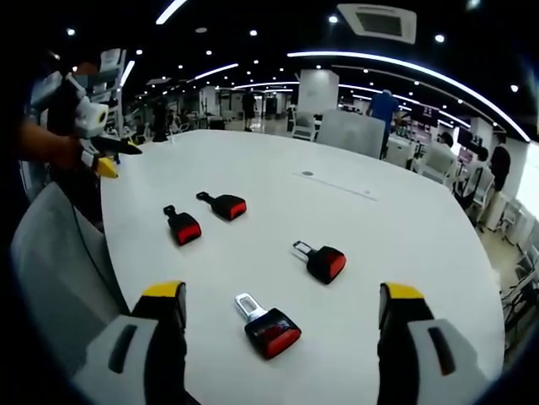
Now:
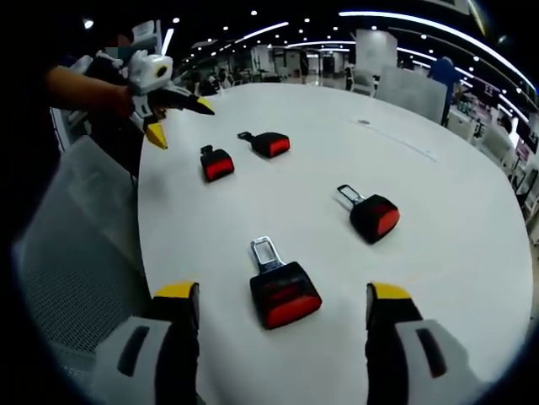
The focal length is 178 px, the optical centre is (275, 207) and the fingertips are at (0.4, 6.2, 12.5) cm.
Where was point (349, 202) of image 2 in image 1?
[305, 255]
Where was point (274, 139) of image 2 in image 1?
[233, 203]
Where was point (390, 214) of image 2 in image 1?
[338, 260]
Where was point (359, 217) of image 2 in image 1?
[314, 266]
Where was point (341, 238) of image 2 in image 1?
[302, 284]
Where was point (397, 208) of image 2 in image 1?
[343, 254]
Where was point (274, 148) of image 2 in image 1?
[233, 211]
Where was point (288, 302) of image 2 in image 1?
[279, 336]
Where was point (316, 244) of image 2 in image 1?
[284, 292]
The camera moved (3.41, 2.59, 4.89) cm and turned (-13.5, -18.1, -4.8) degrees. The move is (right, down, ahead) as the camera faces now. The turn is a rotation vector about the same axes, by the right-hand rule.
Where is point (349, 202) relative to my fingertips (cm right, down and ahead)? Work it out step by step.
Same point in image 1: (305, 255)
Lens distortion: too large to triangulate
Estimated depth ≈ 22.0 cm
Right of the camera ≈ 9.7 cm
Down from the camera ≈ -0.7 cm
Offset = (right, down, depth) - fingertips = (9.7, -0.7, 22.0) - (0.4, 6.2, 12.5) = (9.3, -6.9, 9.5) cm
Would the fingertips close on that exact spot? no
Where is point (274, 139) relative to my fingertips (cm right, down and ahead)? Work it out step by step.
Same point in image 1: (233, 203)
Lens distortion: too large to triangulate
Estimated depth ≈ 30.0 cm
Right of the camera ≈ -0.2 cm
Down from the camera ≈ -12.1 cm
Offset = (right, down, depth) - fingertips = (-0.2, -12.1, 30.0) - (0.4, 6.2, 12.5) = (-0.6, -18.3, 17.5) cm
Would the fingertips close on that exact spot? no
